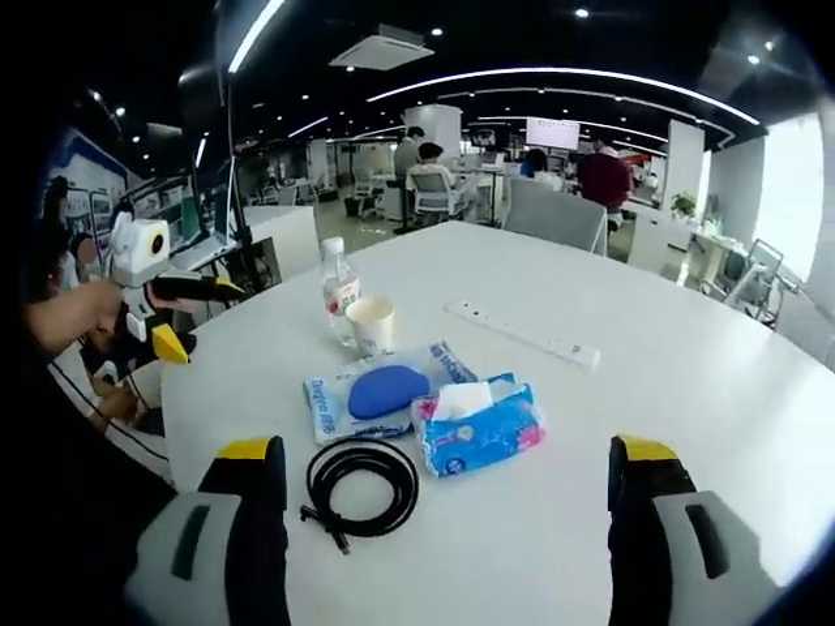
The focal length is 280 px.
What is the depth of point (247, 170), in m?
3.923
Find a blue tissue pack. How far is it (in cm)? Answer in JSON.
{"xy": [471, 442], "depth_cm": 27.5}
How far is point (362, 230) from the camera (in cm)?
395.2
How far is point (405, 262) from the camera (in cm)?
77.3
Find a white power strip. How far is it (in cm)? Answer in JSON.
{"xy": [581, 355], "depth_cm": 42.5}
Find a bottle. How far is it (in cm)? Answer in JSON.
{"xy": [341, 281], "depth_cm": 39.7}
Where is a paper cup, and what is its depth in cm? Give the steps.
Position in the image: (379, 307)
Edge pixels: (352, 327), (393, 327)
Size in the image = 393 − 352 = 41 px
Physical size ≈ 5.8 cm
Depth = focal length × physical size / size in the image = 280 × 5.8 / 41 = 39.6 cm
